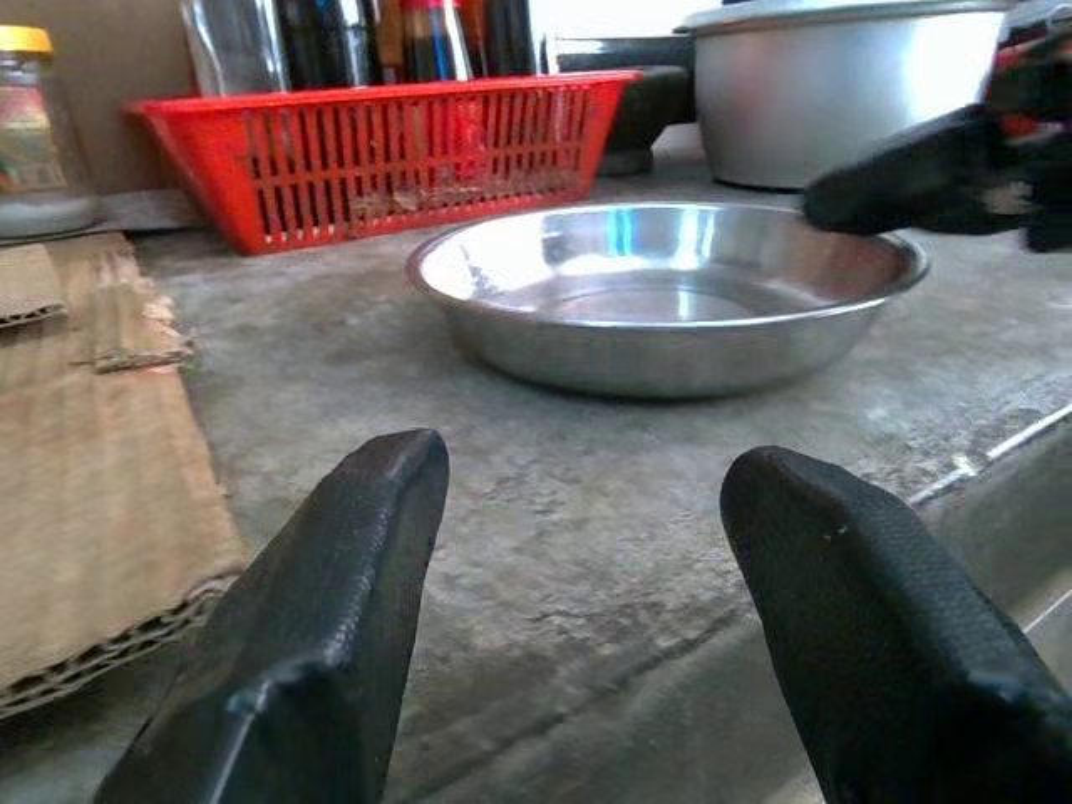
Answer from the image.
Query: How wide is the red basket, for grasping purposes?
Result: My estimate is 0.083 m.
